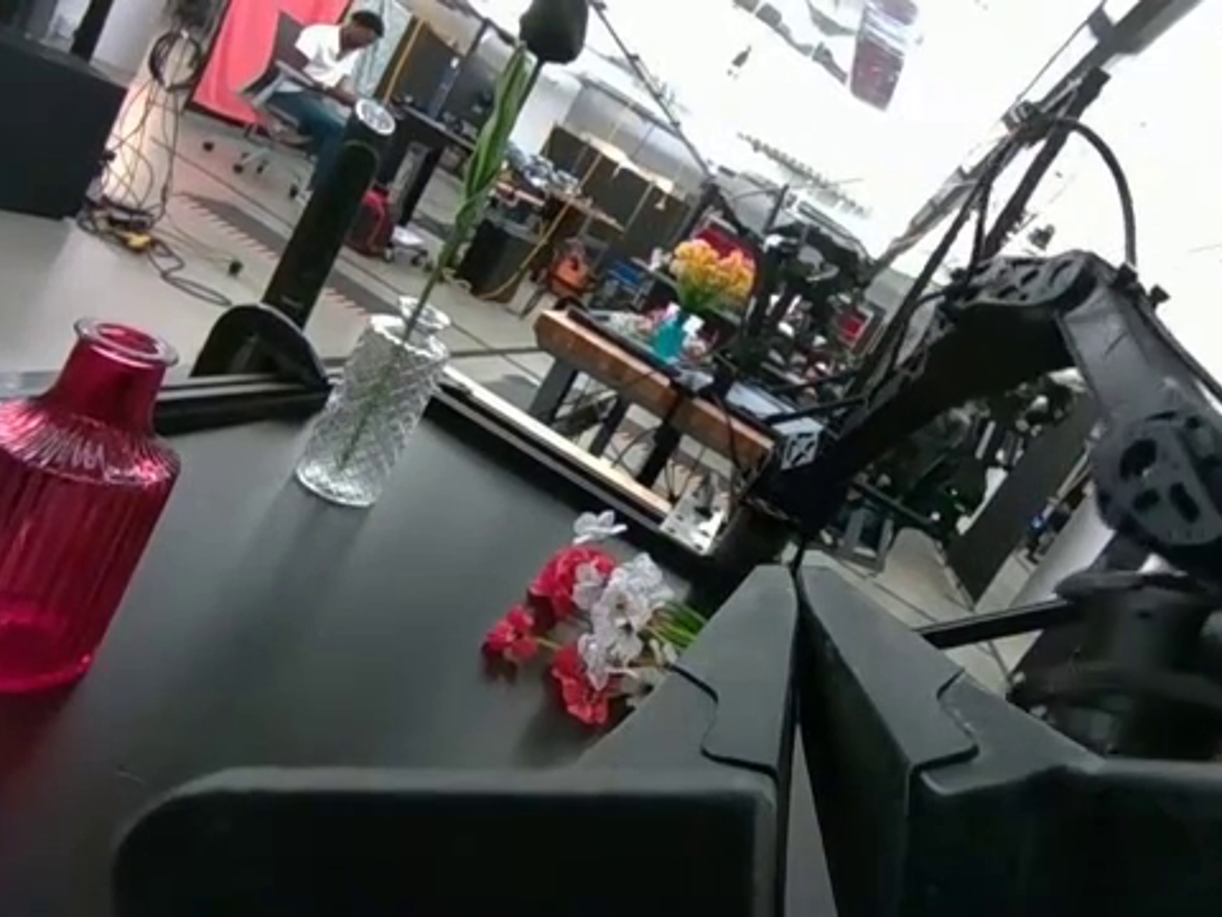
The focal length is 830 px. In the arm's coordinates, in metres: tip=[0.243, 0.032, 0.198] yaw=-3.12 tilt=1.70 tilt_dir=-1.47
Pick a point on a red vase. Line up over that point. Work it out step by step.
Red vase: at (62, 480)
Spot straight below the gripper: below the picture
Gap right in the picture ≈ -0.192 m
Gap up in the picture ≈ 0.158 m
Picture right, in the arm's axes = (cos(yaw), sin(yaw)) = (cos(-3.12), sin(-3.12)) = (-1.000, -0.022)
Picture up, in the arm's axes = (-sin(yaw), cos(yaw)) = (0.022, -1.000)
Move = gap right × picture right + gap up × picture up = -0.192 × (-1.000, -0.022) + 0.158 × (0.022, -1.000) = (0.195, -0.154) m
Goal = tip + move = (0.243, 0.032) + (0.195, -0.154) = (0.438, -0.122) m
Distance to move = √(0.195² + (-0.154)²) = 0.248 m
Already lined up (within 0.02 m)? 0.248 ≥ 0.02, so no
